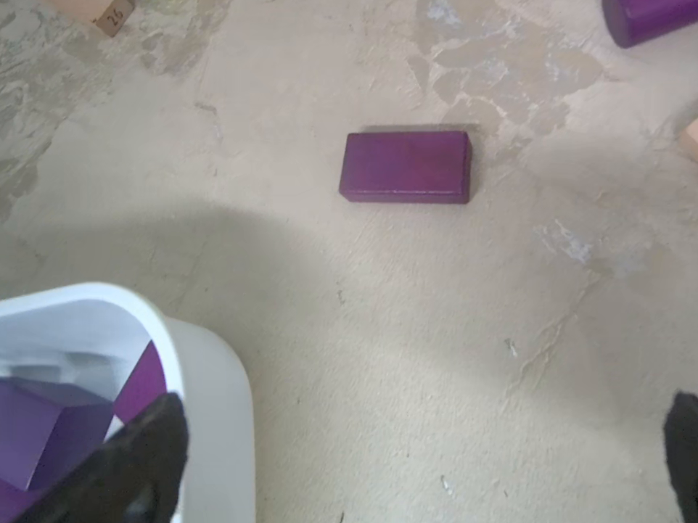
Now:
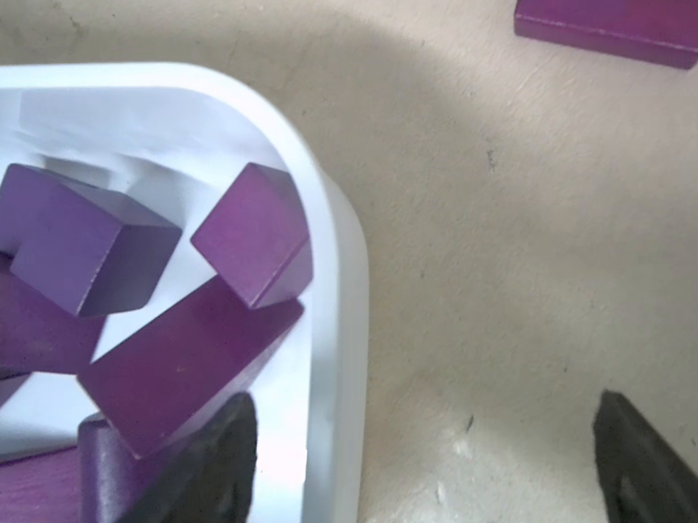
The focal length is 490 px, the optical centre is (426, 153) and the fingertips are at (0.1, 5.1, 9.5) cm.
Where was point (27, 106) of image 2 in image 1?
out of view
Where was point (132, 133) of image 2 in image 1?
[73, 335]
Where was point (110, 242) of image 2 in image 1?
[52, 424]
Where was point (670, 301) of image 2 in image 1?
[475, 381]
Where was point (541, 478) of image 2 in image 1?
out of view
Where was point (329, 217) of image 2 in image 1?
[180, 376]
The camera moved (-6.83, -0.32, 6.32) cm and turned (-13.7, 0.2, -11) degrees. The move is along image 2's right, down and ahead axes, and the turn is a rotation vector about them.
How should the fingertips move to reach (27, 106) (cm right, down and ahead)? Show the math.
Match in image 1: out of view, so can't triangulate
Estimated depth ≈ 14.2 cm
Right of the camera = (x - centre x) × depth / focal length = (27 - 426) × 14.2 / 490 = -11.6 cm
Down from the camera = (y - centre y) × depth / focal length = (106 - 153) × 14.2 / 490 = -1.4 cm
From the fingertips = (right, down, depth) - fingertips = (-11.6, -1.4, 14.2) - (0.1, 5.1, 9.5) = (-11.7, -6.5, 4.7) cm
Between the fingers? no
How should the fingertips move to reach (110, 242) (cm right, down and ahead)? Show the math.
Match in image 1: (52, 424)
Lens distortion: small
Corrected for the turn = (52, 424) rotated by (13.7, -0.2, 11) degrees = (48, 220)
Parallax in x = 48 - 110 = -62 px
Pixels from centre = 48 - 426 = -378 px
Depth = (focal length × move right - pixels from centre × move ahead) / parallax = (490 × (-6.83) - (-378) × 6.32) / (-62) = (-3346.7 - (-2388.96)) / (-62) = -957.74 / (-62) = 15.4 cm
Right of the camera ≈ -9.9 cm
Down from the camera ≈ 2.6 cm
From the fingertips = (right, down, depth) - fingertips = (-9.9, 2.6, 15.4) - (0.1, 5.1, 9.5) = (-10.0, -2.5, 5.9) cm
Between the fingers? no
